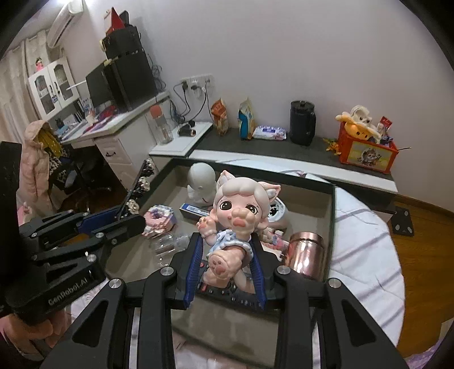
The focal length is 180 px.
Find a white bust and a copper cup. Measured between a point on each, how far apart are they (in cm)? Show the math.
White bust: pixel (201, 176), depth ≈ 25.5 cm
Copper cup: pixel (305, 255), depth ≈ 16.7 cm
Difference in the image plane ≈ 15.3 cm
Depth difference = 25.5 − 16.7 = 8.8 cm
Distance = √(difference in the image plane² + depth difference²) = √(15.3² + 8.8²) = 17.7 cm
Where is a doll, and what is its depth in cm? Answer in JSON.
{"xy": [241, 200], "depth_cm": 11.1}
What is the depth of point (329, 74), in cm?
63.4
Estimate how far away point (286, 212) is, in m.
0.20
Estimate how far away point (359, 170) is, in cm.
69.4
